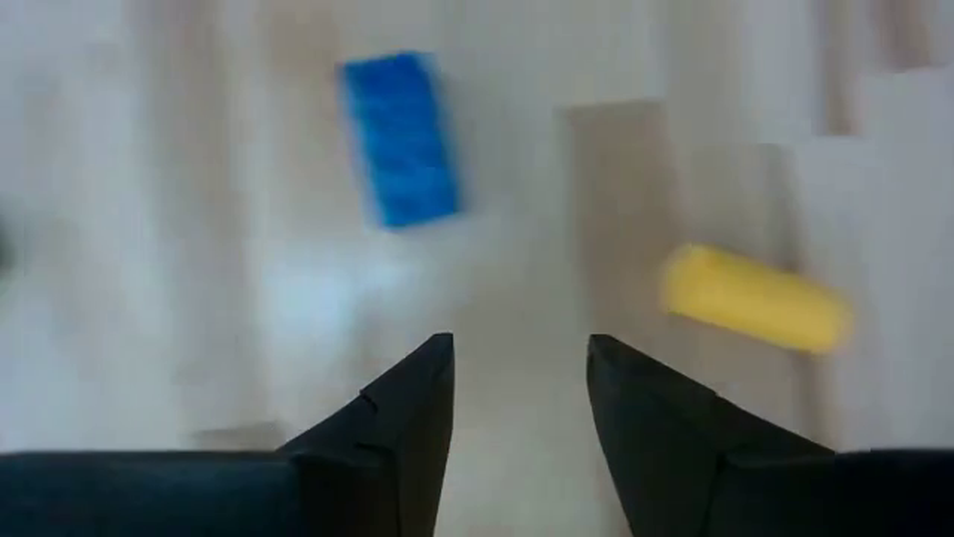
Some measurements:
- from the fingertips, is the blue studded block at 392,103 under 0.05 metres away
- No.
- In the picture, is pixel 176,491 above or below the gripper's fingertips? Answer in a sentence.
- Pixel 176,491 appears below the gripper's fingertips in the picture.
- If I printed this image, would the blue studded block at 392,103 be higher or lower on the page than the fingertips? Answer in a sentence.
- The blue studded block at 392,103 is higher in the image.
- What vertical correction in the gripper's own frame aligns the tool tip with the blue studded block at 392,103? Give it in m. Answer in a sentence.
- The gripper should go 0.053 metres up.
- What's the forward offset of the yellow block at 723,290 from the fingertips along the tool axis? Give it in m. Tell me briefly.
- Close to 0.072 metres.
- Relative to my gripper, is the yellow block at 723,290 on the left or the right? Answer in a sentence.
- I'm going with right.
